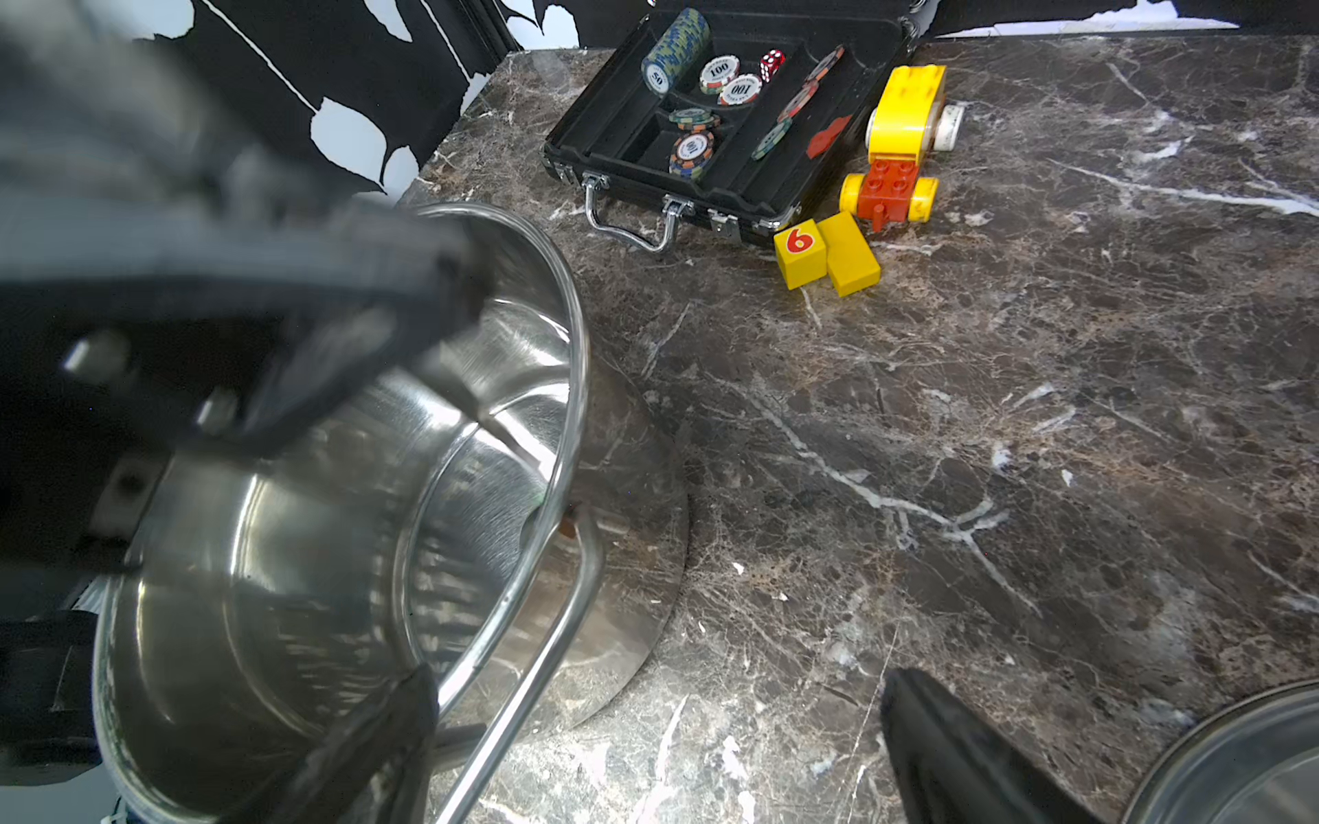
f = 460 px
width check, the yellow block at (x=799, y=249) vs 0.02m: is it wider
Yes.
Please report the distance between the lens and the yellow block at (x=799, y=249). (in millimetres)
329mm.
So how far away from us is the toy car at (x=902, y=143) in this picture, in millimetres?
302mm.
